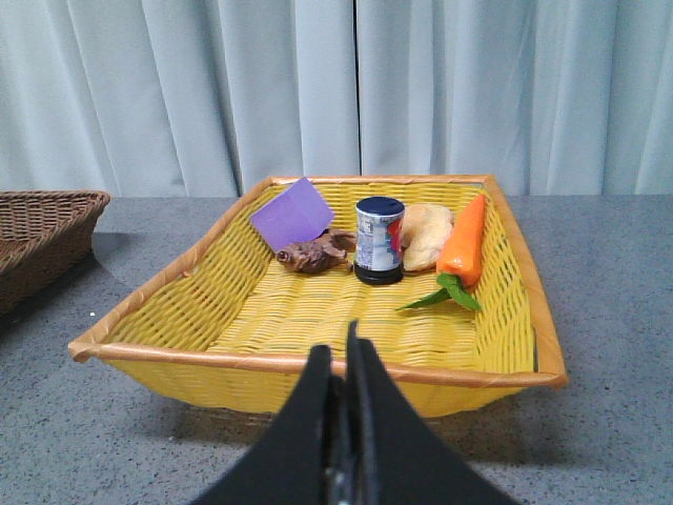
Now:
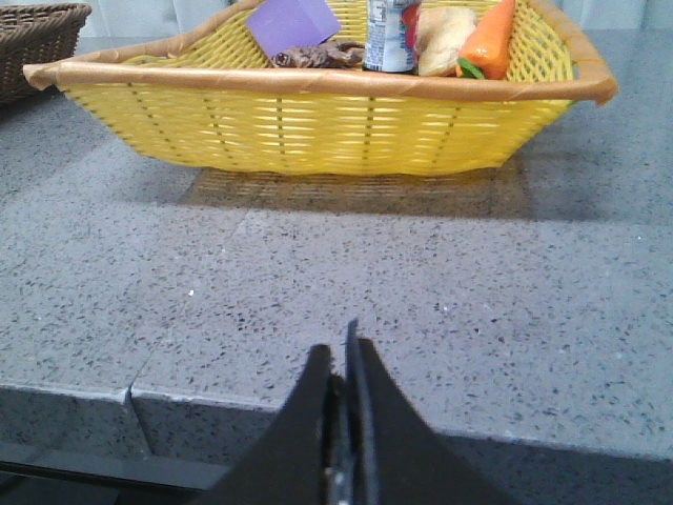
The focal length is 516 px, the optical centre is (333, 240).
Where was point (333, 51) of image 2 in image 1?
[328, 247]
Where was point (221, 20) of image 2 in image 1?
[229, 219]
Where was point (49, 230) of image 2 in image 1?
[79, 476]
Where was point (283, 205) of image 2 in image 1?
hidden
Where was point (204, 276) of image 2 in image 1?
out of view
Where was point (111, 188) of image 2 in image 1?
[132, 417]
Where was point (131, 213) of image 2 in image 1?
[152, 451]
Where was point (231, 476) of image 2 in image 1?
on the gripper
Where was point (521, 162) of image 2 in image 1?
hidden
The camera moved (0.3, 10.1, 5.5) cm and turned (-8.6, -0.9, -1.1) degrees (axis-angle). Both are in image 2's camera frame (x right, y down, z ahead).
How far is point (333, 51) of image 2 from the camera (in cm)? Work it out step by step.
Match in image 1: (328, 247)
Lens distortion: small
Corrected for the turn = (328, 247) rotated by (8.6, 0.9, 1.1) degrees = (337, 169)
Disparity in y = 169 - 51 = 118 px
Pixels from centre = 169 - 240 = -71 px
Depth = (focal length * move down - pixels from centre * move ahead) / disparity = (516 * 10.1 - (-71) * 5.5) / 118 = (5211.6 - (-390.5)) / 118 = 5602.1 / 118 = 47.5 cm
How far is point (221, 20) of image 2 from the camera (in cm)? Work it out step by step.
Match in image 1: (229, 219)
Lens distortion: small
Corrected for the turn = (229, 219) rotated by (8.6, 0.9, 1.1) degrees = (237, 139)
Disparity in y = 139 - 20 = 119 px
Pixels from centre = 139 - 240 = -101 px
Depth = (focal length * move down - pixels from centre * move ahead) / disparity = (516 * 10.1 - (-101) * 5.5) / 119 = (5211.6 - (-555.5)) / 119 = 5767.1 / 119 = 48.5 cm
